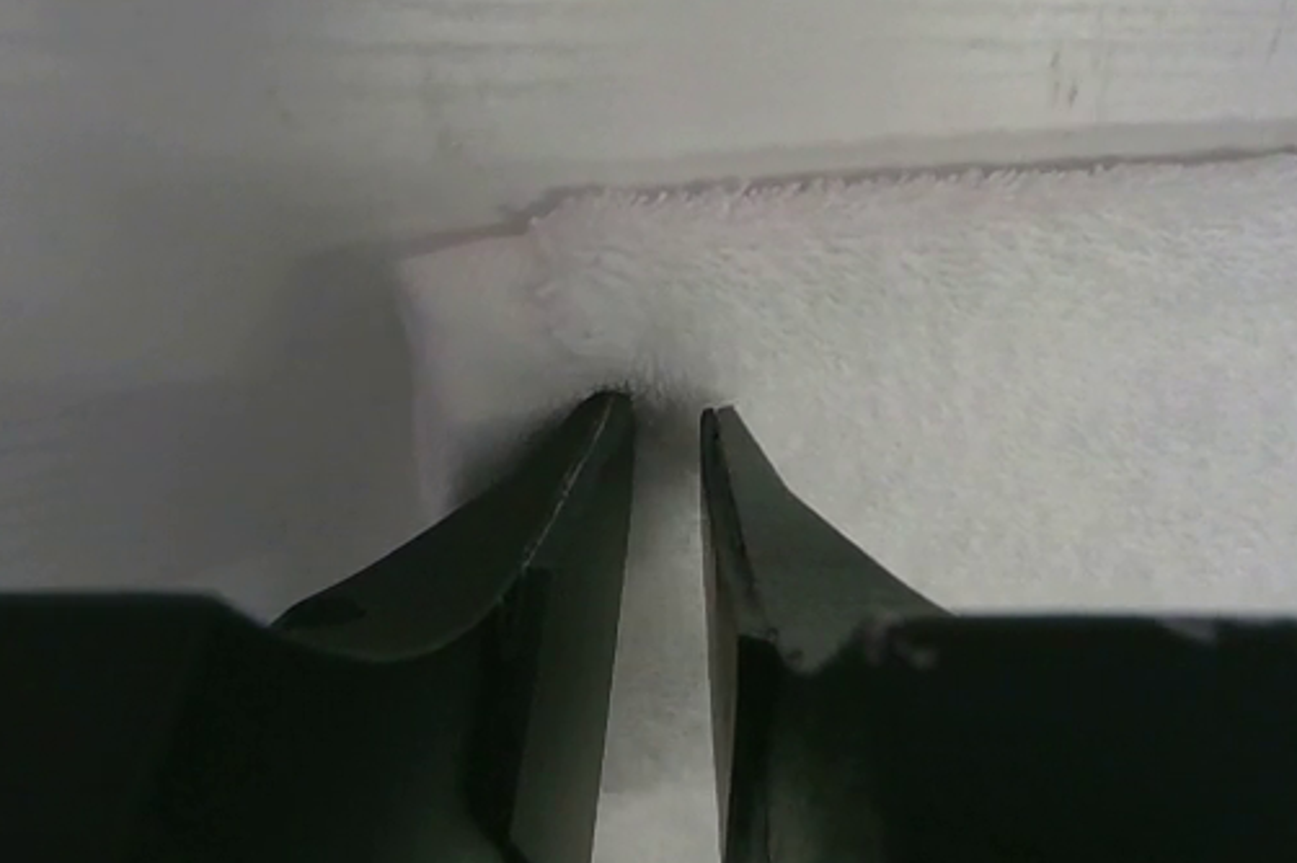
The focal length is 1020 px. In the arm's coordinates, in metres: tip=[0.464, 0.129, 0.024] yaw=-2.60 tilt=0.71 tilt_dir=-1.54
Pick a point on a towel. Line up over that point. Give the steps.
Towel: at (1192, 386)
Where the gripper would land: (649, 413)
Gap right in the picture ≈ 0.115 m
Gap up in the picture ≈ -0.012 m, after correcting for the viewing angle (in raw pixels, the point is above the landing spot)
Picture right, in the arm's axes = (cos(yaw), sin(yaw)) = (cos(-2.60), sin(-2.60)) = (-0.857, -0.516)
Picture up, in the arm's axes = (-sin(yaw), cos(yaw)) = (0.516, -0.857)
Move = gap right × picture right + gap up × picture up = 0.115 × (-0.857, -0.516) + (-0.012) × (0.516, -0.857) = (-0.105, -0.049) m
New position = tip + move = (0.464, 0.129) + (-0.105, -0.049) = (0.359, 0.080) m
Distance to move = √((-0.105)² + (-0.049)²) = 0.116 m
Lined up before moving (within 0.02 m)? 0.116 ≥ 0.02, so no
